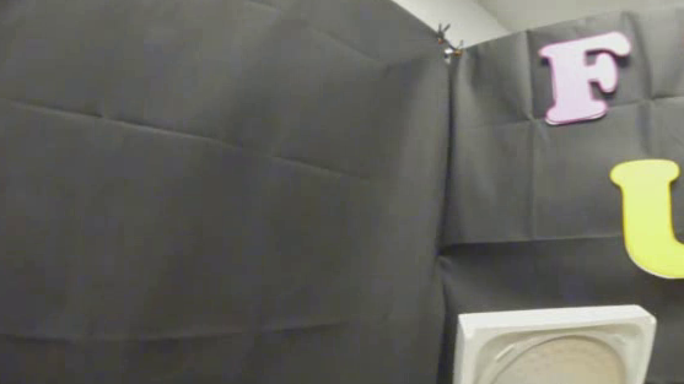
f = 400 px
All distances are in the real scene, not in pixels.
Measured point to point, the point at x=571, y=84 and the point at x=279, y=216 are 902 mm apart.
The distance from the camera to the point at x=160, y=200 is 652 mm.
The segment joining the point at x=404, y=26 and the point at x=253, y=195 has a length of 880 mm.
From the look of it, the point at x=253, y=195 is 787 mm from the camera.
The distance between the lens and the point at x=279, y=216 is 822 mm.
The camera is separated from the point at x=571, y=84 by 966 mm.
